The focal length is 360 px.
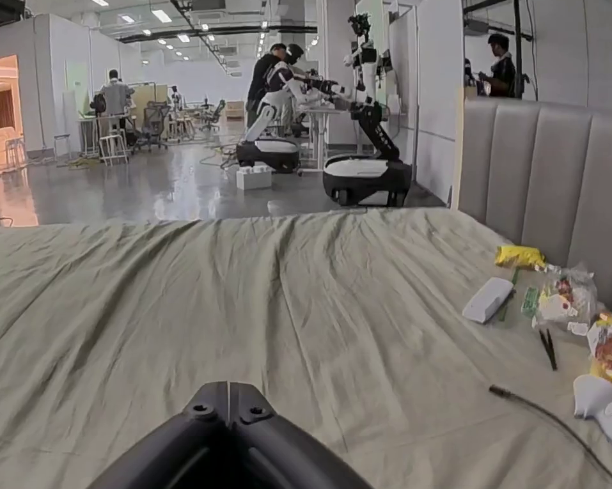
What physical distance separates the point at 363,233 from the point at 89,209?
2.952 metres

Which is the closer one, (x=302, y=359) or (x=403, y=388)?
(x=403, y=388)

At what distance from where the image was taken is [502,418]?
0.369 m

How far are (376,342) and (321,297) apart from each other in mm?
144

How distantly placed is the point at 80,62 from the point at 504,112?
774.0 cm

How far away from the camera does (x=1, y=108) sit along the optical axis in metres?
5.146

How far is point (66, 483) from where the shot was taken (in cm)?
24.3

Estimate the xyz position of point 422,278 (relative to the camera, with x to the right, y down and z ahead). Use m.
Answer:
(0.229, 0.066, 0.694)

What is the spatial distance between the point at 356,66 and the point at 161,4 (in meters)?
6.086

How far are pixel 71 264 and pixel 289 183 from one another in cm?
314.4

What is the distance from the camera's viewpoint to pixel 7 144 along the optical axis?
4.861 metres

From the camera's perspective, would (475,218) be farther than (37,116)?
No

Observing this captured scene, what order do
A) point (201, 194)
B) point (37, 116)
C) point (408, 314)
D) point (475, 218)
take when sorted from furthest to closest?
point (37, 116) > point (201, 194) > point (475, 218) > point (408, 314)

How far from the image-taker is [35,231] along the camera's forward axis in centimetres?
86.2

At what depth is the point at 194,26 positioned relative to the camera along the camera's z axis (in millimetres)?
6186

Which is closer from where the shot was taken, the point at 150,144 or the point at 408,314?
the point at 408,314

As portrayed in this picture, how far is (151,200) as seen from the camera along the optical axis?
10.540 feet

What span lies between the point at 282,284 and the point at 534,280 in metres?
0.521

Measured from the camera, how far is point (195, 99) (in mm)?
6300

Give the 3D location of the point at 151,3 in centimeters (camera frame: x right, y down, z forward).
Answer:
(-293.1, -498.9, 587.9)

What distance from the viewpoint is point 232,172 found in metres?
4.196

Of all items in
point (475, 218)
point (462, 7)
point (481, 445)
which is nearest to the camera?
point (481, 445)

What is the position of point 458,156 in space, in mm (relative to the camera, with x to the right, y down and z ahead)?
(495, -271, 1087)
